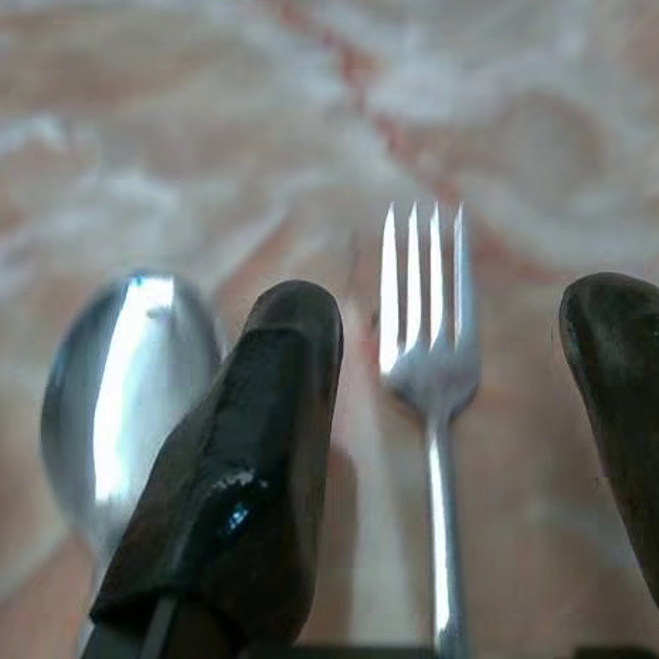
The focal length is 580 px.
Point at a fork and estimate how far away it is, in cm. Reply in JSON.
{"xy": [432, 369], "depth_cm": 13.3}
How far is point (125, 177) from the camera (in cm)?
18.8
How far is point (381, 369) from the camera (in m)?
0.134
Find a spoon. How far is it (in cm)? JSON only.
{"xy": [139, 355], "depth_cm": 11.7}
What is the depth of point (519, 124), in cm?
20.7
